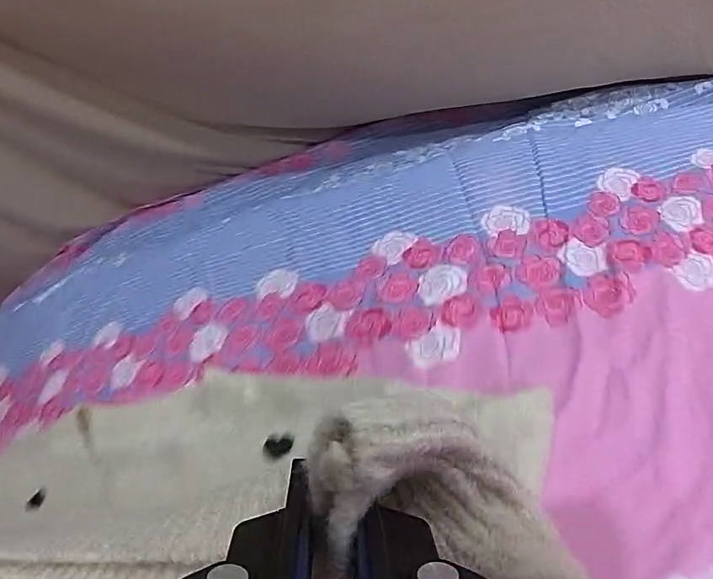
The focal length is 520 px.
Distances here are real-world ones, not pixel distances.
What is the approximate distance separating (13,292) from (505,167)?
75.1 cm

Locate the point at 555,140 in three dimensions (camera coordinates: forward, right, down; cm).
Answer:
(44.2, 18.2, -14.0)

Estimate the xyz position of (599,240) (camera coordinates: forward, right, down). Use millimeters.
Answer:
(354, 179, -40)

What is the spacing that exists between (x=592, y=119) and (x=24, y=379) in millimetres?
662

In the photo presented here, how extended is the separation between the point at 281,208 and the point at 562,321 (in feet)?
1.026

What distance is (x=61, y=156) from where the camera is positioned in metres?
0.577

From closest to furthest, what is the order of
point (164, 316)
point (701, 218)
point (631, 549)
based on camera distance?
1. point (631, 549)
2. point (701, 218)
3. point (164, 316)

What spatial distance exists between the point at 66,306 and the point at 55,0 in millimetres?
364

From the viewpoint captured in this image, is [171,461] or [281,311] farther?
[281,311]

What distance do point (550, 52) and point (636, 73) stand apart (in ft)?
0.322

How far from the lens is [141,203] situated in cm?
67.5

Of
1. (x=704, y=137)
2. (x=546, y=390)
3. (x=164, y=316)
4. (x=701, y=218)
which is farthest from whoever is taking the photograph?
(x=164, y=316)

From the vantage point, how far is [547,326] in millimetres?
323

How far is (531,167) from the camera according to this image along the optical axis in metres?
0.427

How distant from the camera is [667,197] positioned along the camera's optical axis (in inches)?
13.92

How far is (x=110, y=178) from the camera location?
62.3 centimetres

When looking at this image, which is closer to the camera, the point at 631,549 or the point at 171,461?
the point at 631,549

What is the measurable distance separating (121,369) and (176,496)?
183mm

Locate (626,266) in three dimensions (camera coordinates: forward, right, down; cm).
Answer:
(33.0, 18.8, -2.0)

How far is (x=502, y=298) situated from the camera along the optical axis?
0.352m

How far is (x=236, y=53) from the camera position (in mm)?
459

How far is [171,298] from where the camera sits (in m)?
0.494

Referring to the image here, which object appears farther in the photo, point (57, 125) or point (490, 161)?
point (57, 125)
